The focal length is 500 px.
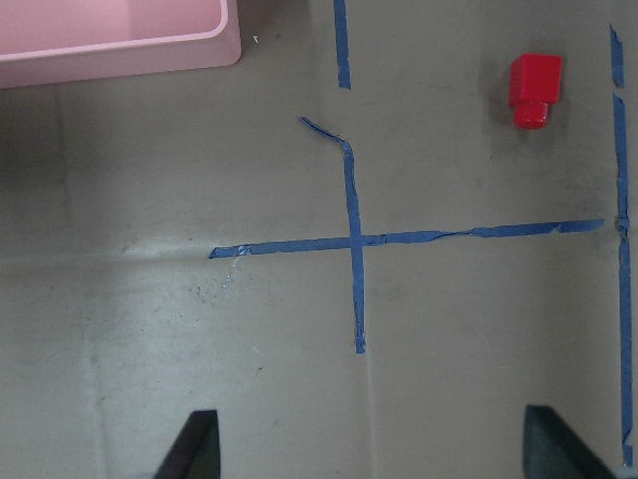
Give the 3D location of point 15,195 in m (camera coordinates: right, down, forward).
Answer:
(-0.271, -0.039, 0.454)

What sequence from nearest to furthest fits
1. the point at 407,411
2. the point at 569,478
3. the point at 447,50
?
the point at 569,478, the point at 447,50, the point at 407,411

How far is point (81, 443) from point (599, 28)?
596 mm

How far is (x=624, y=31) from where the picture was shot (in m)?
0.42

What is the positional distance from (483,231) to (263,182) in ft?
0.65

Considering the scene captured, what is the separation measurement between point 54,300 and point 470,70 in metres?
0.42

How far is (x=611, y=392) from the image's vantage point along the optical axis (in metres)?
0.45

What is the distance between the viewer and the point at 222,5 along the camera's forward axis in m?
0.34

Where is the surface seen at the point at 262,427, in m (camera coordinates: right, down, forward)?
(-0.052, 0.174, 0.464)

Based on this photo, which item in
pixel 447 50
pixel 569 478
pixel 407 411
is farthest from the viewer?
pixel 407 411

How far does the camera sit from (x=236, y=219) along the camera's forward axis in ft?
1.47

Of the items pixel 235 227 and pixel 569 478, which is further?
pixel 235 227

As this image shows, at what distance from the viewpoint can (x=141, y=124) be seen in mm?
445

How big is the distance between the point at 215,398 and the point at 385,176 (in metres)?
0.26

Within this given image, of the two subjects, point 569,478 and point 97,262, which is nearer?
point 569,478

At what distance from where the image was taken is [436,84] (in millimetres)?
434

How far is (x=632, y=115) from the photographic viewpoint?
431mm

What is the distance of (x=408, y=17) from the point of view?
0.43 meters

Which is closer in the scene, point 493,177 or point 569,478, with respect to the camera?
point 569,478

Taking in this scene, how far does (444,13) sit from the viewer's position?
42.8 cm

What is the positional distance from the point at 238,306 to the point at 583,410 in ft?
1.08

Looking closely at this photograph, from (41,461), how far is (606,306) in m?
0.54

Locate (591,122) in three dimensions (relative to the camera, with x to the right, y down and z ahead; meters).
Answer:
(0.238, -0.102, 0.432)
